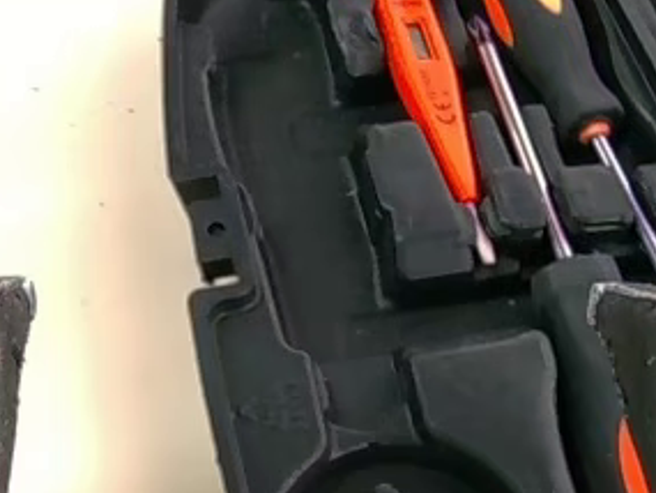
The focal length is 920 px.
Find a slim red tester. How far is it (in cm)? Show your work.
Location: (415, 58)
Endpoints: (407, 112), (462, 94)
Size in pixels = √((462 − 407)² + (112 − 94)²) = 58 px
True size ≈ 1.7 cm
Distance = focal length × true size ÷ size in pixels = 920 × 1.7 ÷ 58 = 27.0 cm
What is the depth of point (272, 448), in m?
0.207
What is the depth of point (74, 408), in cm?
24.3
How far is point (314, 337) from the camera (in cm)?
24.1
